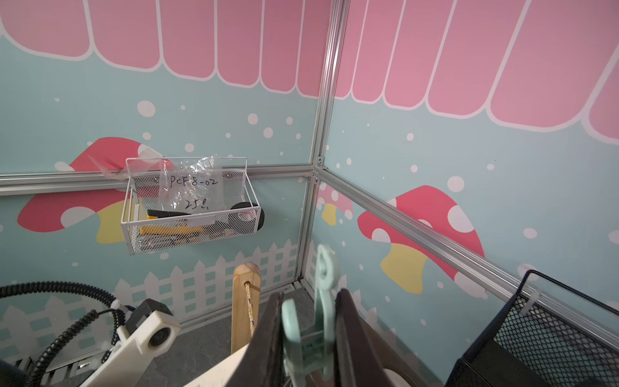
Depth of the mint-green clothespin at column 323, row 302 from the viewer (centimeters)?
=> 7.7 centimeters
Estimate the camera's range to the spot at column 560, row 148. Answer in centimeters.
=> 29.0 centimeters
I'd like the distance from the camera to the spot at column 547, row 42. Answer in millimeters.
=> 291 millimeters
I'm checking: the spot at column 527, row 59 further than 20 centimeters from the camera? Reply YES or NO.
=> YES
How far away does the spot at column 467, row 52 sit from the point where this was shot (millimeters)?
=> 367 millimeters
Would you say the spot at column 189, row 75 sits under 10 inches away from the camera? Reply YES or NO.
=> NO
